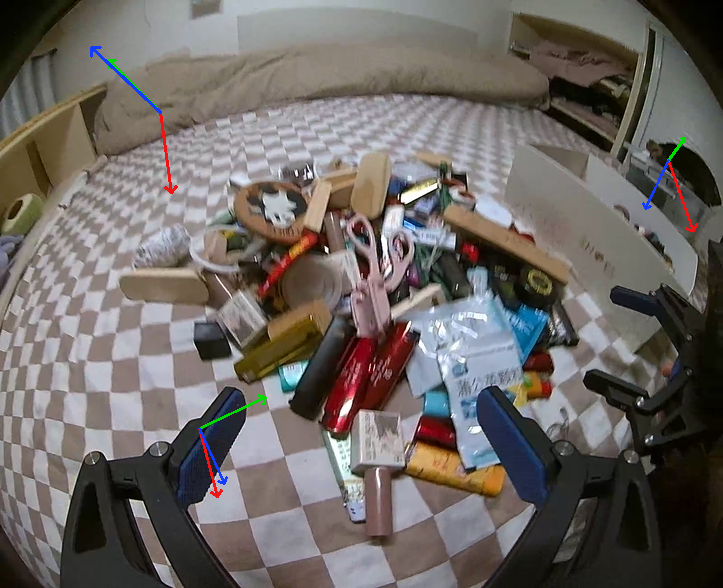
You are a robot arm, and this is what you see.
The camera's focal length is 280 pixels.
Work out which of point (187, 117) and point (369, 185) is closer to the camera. Point (369, 185)
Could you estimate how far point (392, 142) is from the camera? 493 mm
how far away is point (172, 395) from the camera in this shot 187 mm
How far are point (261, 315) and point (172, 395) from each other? 107 mm
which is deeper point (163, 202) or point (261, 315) Point (163, 202)
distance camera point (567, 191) 250 mm
